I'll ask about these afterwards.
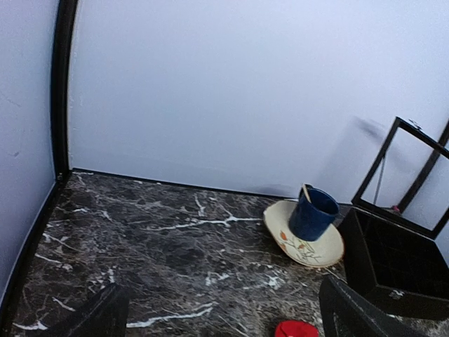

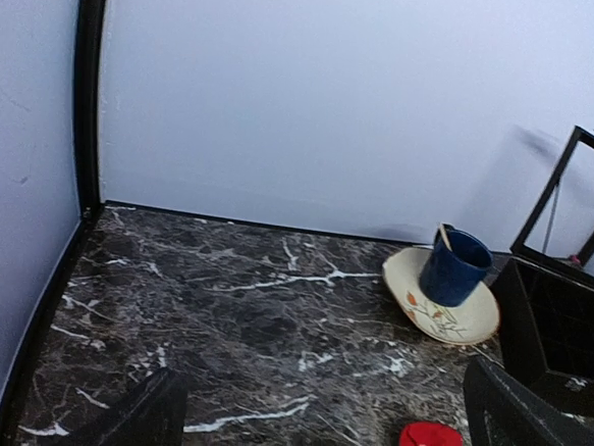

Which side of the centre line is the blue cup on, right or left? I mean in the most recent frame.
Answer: right
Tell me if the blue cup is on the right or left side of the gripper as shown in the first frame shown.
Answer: right
